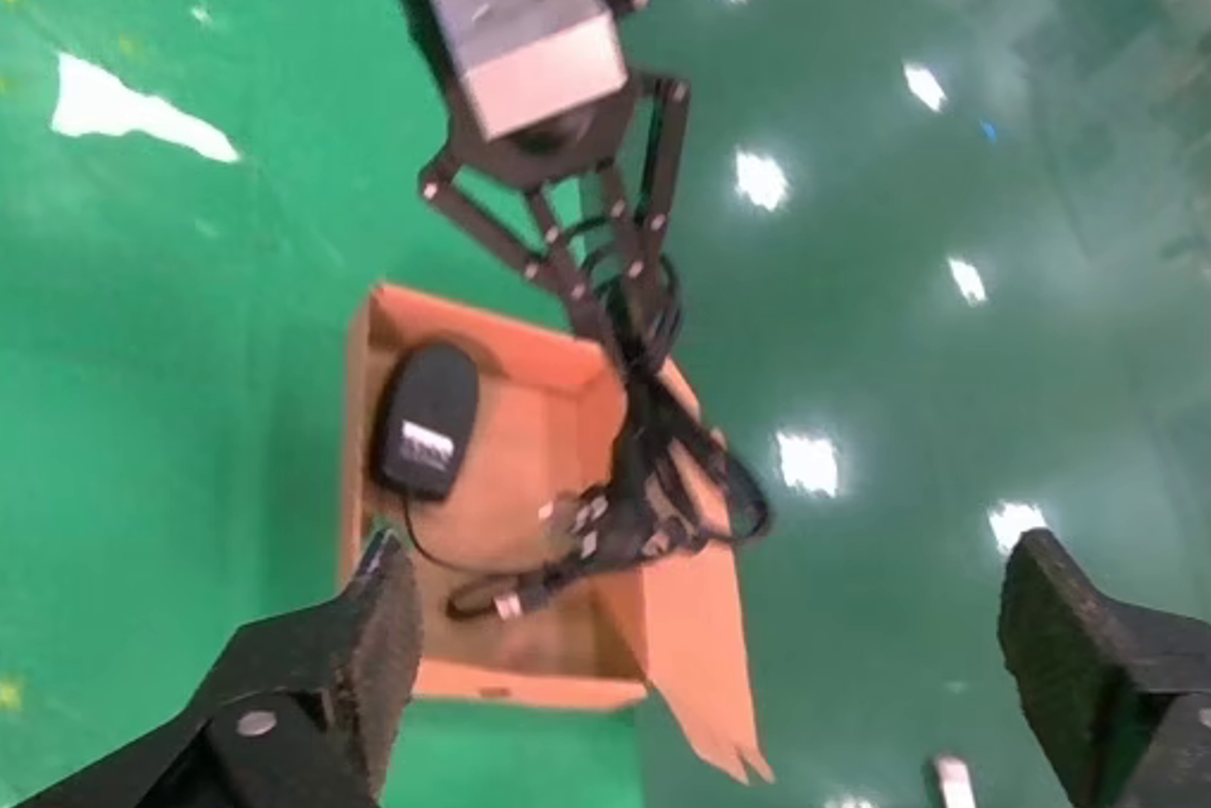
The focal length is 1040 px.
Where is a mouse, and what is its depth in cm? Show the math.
Position in the image: (427, 423)
Endpoints: (379, 405), (472, 433)
Size in the image = √((472 - 379)² + (433 - 405)²) = 97 px
Actual size ≈ 6.0 cm
Depth = focal length × actual size / size in the image = 1040 × 6.0 / 97 = 64.3 cm
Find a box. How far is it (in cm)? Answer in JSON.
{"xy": [539, 668], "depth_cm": 66.9}
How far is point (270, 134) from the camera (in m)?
0.723
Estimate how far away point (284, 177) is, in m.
0.716
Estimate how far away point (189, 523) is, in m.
0.576
